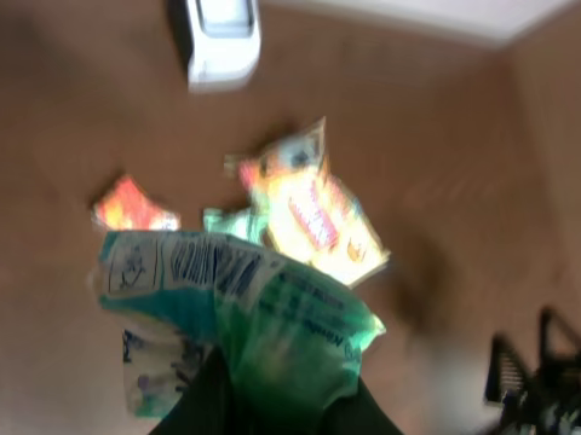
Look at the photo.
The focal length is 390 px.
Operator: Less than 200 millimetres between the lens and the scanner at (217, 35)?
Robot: no
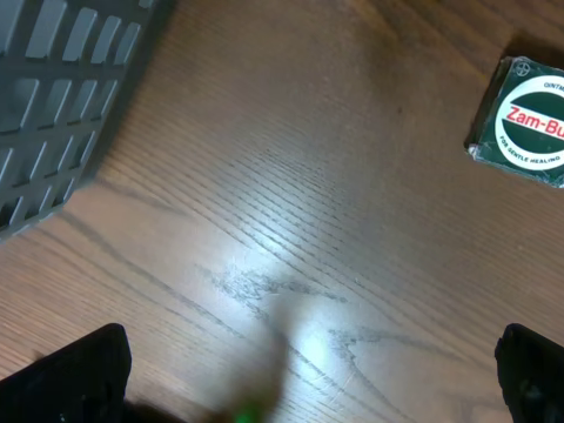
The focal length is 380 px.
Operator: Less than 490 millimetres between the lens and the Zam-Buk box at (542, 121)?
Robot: yes
